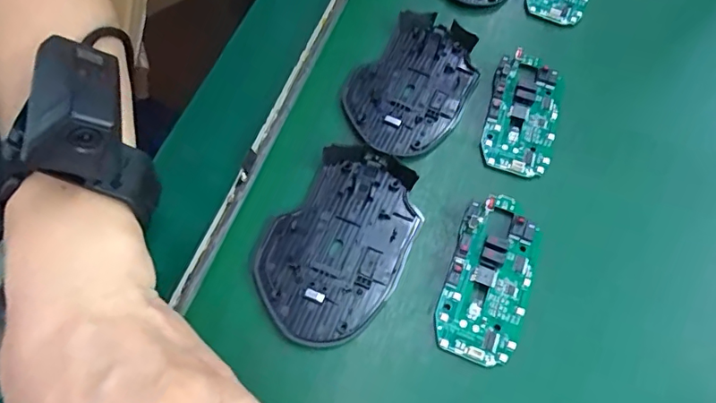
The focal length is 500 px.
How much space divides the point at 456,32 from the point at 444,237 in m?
0.15

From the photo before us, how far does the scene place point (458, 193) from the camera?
0.30 m

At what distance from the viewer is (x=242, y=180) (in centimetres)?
30.0

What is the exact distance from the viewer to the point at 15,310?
0.644 feet

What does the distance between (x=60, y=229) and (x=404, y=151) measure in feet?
0.63

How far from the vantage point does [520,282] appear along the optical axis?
0.28m

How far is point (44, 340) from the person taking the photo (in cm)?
18.9

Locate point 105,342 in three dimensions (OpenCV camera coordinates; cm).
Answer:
(-9.8, 5.4, 19.3)

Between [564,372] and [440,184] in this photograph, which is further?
[564,372]

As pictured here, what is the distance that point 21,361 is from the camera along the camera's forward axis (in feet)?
0.62

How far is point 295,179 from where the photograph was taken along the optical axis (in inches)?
12.02

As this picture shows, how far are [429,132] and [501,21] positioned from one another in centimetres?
12.0

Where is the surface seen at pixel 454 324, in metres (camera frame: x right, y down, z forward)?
(0.051, 0.065, 0.266)

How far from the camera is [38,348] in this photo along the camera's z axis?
7.41 inches

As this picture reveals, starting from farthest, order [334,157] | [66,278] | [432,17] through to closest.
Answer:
[432,17]
[334,157]
[66,278]

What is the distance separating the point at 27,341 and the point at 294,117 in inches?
7.65

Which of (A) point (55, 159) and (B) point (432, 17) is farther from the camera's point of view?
(B) point (432, 17)

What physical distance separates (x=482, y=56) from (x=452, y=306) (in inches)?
7.06

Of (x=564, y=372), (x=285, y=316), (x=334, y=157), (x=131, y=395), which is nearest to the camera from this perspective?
(x=131, y=395)

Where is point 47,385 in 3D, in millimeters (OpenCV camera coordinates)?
(-112, 66, 181)

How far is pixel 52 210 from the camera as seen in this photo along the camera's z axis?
0.21m

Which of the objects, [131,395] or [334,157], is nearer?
[131,395]

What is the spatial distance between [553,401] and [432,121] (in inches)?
11.01
